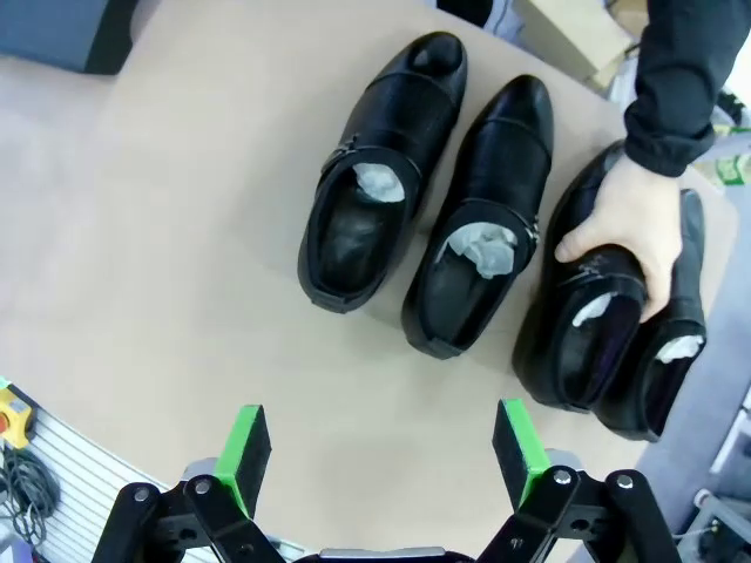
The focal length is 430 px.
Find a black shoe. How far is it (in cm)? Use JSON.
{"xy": [452, 302], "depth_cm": 36.5}
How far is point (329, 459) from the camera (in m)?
0.415
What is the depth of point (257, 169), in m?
0.380
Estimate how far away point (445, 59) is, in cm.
33.8
